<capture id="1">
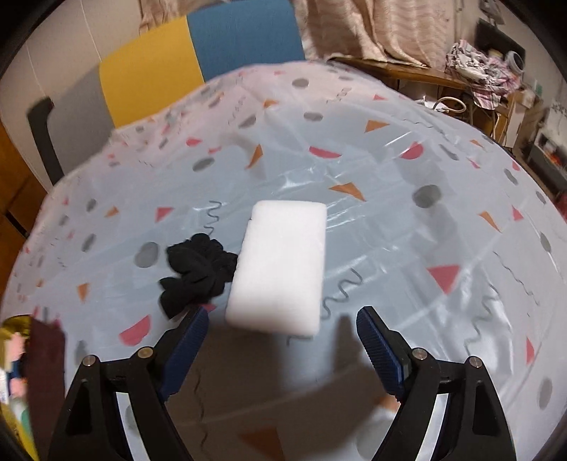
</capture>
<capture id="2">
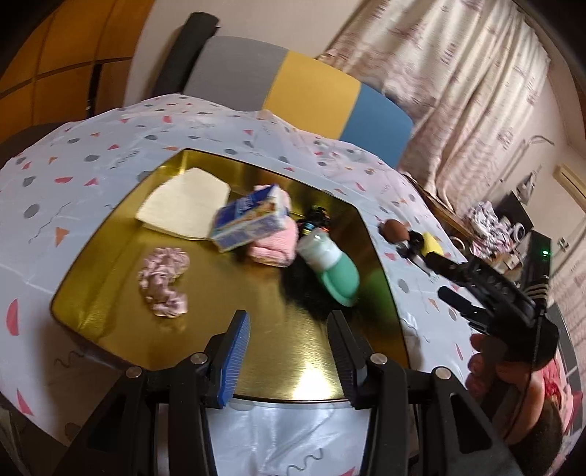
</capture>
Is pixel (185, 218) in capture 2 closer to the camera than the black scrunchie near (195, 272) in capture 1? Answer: no
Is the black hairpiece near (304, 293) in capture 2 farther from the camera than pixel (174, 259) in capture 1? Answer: yes
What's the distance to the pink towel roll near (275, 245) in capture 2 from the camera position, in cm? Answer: 21.9 cm
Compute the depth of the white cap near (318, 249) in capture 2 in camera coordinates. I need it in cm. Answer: 22.5 cm
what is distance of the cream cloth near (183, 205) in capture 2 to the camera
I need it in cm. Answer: 23.4 cm
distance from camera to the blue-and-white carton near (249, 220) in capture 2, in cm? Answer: 20.5 cm
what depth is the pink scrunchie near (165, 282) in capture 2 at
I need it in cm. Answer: 15.3 cm
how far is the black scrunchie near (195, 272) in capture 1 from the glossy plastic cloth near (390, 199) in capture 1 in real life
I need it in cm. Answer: 17.4 cm
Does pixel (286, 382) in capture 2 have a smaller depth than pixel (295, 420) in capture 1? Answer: no
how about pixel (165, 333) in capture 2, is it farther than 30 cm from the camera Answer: no
